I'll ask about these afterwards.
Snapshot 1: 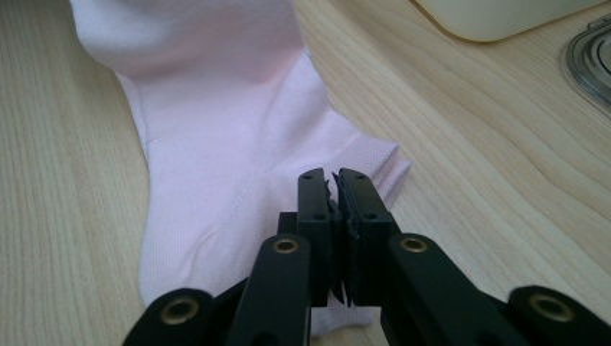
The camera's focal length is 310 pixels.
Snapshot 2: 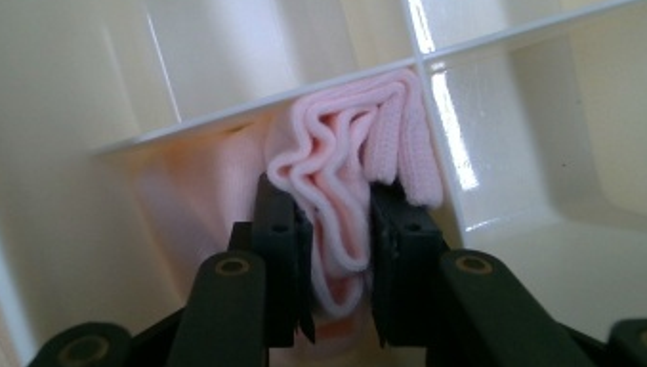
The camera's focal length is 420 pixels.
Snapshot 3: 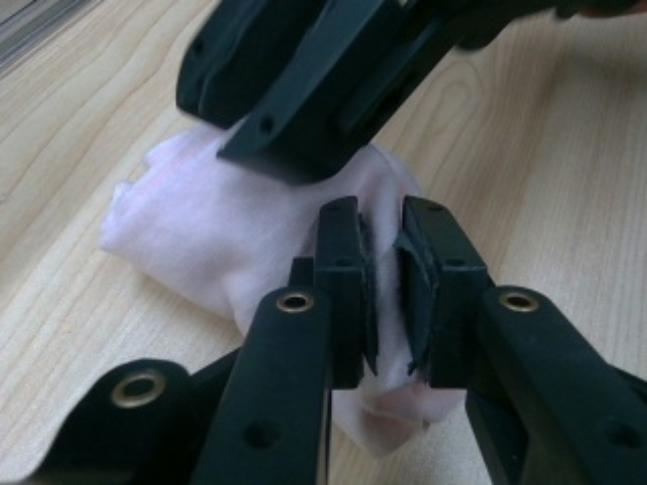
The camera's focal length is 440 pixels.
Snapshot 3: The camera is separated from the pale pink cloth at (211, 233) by 96 millimetres.
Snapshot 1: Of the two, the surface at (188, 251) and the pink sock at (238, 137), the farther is the pink sock at (238, 137).
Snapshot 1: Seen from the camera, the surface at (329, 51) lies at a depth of 165 millimetres.
